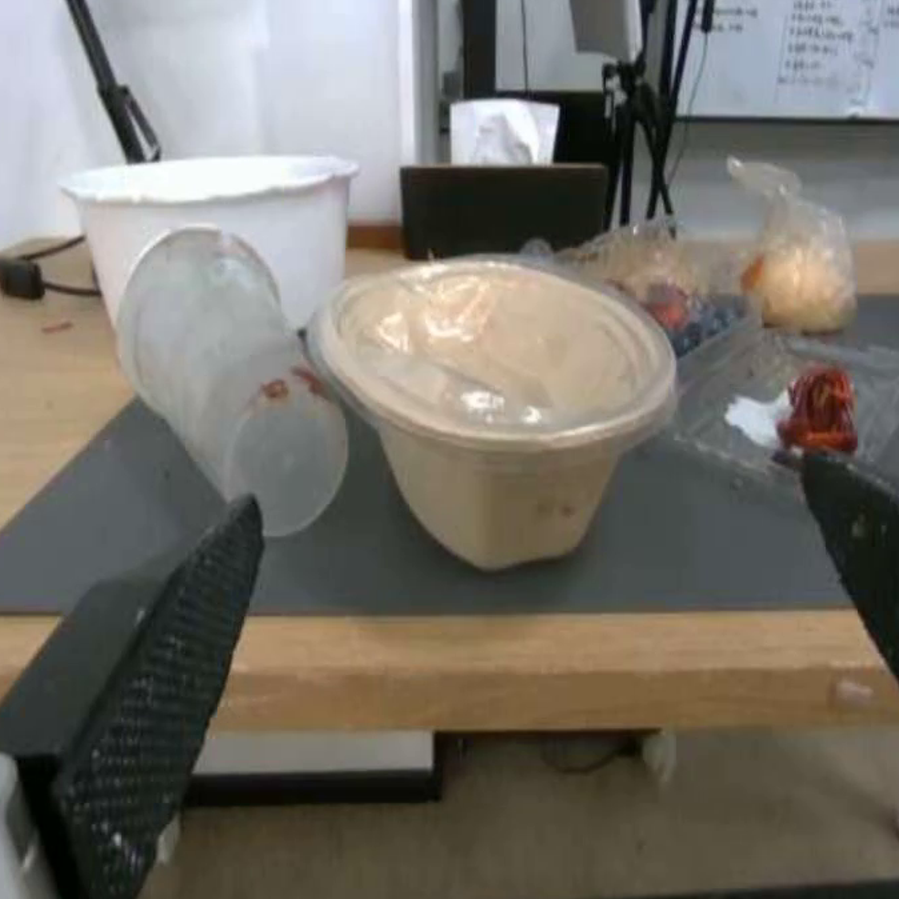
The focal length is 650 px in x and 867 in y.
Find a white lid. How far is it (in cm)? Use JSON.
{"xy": [484, 354], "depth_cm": 36.1}
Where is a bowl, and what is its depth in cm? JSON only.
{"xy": [284, 204], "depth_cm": 47.8}
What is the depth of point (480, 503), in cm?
26.8
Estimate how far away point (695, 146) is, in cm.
260.7
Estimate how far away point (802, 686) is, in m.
0.254
